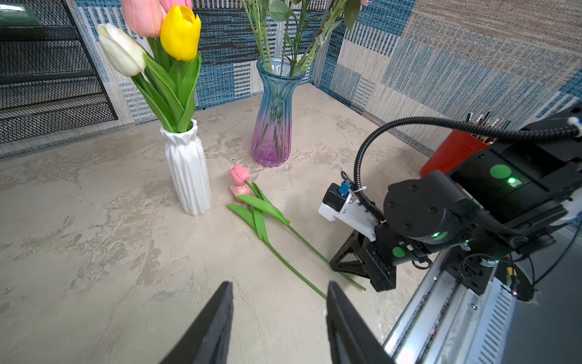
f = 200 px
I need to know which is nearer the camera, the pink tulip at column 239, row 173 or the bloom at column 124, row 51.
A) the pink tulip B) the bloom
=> B
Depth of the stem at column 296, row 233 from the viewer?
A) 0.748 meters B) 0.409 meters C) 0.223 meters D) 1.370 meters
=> B
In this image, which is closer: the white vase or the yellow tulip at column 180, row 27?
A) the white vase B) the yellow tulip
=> B
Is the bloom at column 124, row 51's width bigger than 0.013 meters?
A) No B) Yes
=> B
